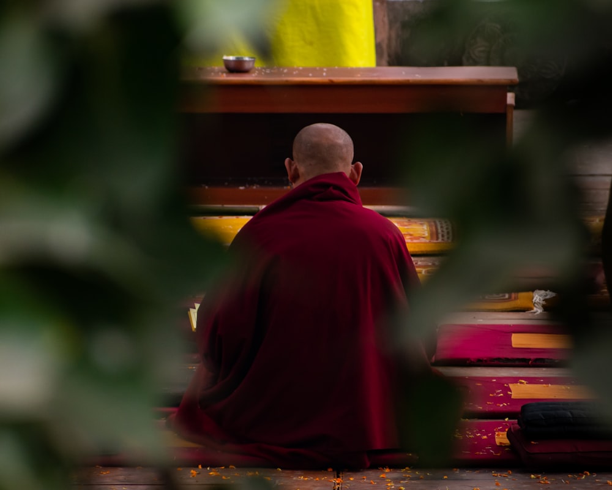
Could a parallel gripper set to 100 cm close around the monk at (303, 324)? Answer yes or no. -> Yes.
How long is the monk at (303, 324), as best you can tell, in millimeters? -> 860 mm.
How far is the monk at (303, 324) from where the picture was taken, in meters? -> 3.518 m.
